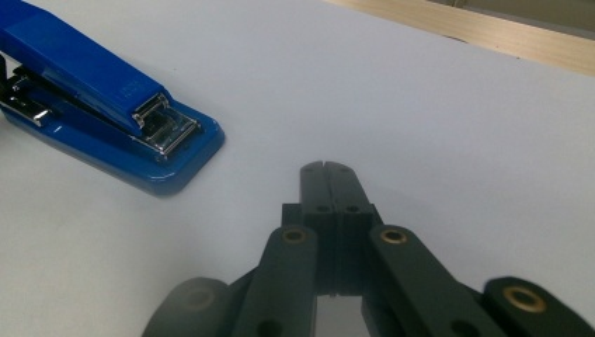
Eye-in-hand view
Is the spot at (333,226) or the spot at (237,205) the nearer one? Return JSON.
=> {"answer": "spot at (333,226)"}
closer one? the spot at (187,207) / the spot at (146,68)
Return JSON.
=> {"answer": "spot at (187,207)"}
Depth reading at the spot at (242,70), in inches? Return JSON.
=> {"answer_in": 8.2}
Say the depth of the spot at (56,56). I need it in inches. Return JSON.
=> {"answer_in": 5.4}
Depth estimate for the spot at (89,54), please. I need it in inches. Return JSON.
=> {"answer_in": 5.5}
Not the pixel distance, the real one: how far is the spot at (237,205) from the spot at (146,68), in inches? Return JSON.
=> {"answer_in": 5.3}
